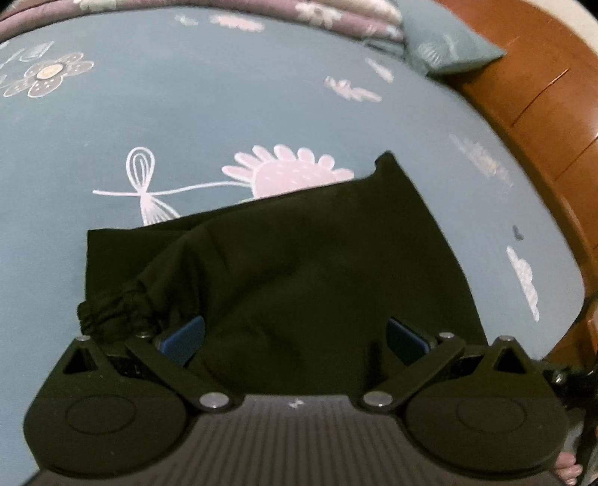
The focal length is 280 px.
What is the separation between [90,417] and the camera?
45 millimetres

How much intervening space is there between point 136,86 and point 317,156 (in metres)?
0.258

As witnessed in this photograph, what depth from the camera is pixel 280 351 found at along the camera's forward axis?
0.525 feet

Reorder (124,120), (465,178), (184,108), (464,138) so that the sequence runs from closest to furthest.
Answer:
(124,120), (184,108), (465,178), (464,138)

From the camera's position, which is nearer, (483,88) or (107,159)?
(107,159)

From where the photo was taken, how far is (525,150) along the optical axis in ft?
2.151

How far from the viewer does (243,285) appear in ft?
0.558

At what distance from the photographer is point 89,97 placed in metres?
0.238

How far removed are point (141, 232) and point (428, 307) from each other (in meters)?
0.231

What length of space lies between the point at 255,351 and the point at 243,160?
182mm

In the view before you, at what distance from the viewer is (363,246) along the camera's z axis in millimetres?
220

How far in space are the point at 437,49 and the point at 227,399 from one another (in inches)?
45.31

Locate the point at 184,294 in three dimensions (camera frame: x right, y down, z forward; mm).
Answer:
(-65, 24, 151)

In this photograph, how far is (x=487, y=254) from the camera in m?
0.327

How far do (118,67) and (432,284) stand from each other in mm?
508

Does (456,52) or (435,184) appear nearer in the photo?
(435,184)

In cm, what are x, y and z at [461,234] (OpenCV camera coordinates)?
(22.0, -2.5, 32.4)

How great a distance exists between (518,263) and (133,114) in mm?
592

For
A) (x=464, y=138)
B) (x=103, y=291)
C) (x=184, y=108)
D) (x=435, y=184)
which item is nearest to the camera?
(x=103, y=291)

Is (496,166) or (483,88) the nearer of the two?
(496,166)

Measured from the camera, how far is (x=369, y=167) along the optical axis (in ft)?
1.055

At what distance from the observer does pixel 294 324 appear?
0.566 feet

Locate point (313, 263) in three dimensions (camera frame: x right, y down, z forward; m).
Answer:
(0.012, 0.008, 0.197)
